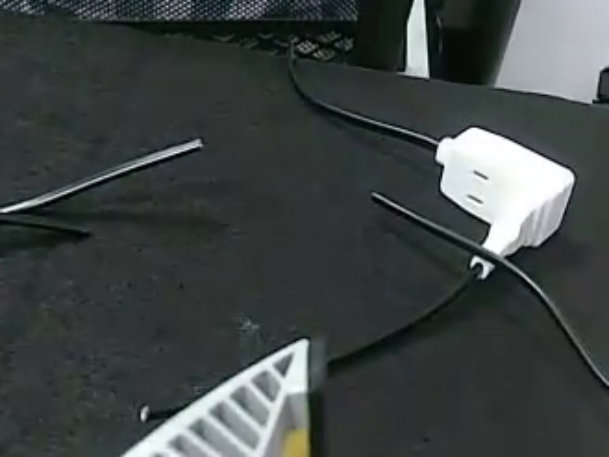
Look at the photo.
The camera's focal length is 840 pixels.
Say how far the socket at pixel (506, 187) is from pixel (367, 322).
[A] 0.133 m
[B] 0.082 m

B

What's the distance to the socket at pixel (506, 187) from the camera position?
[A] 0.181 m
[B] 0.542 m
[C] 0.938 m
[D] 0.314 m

D

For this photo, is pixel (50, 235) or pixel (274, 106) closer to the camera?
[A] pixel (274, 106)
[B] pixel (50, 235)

B

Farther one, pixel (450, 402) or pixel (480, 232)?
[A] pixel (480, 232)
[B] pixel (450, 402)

A

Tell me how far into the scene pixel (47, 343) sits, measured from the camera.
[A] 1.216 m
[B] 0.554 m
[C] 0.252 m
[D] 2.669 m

C

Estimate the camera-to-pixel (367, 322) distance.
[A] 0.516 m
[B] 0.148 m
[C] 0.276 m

C

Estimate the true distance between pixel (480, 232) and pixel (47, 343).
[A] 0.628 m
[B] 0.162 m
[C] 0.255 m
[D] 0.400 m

B

